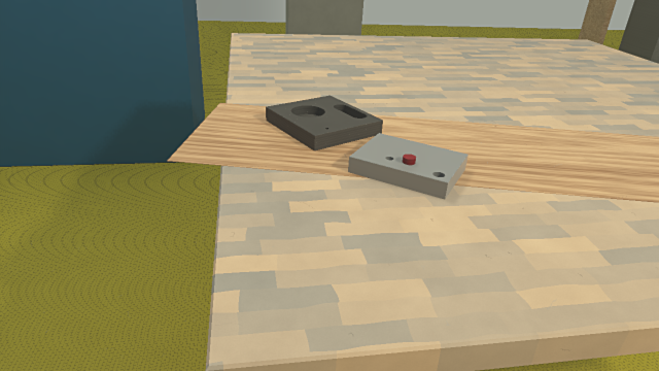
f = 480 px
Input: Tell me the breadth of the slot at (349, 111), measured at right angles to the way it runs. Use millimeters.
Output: 22
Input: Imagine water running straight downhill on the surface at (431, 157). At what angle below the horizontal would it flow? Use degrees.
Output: 0
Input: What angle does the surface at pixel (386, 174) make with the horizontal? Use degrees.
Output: 90
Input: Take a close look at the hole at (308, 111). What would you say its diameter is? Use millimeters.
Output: 46
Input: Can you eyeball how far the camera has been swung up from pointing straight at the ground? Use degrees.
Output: 62
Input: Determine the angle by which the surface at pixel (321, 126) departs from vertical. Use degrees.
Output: 90
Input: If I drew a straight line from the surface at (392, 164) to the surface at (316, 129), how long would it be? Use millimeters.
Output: 123
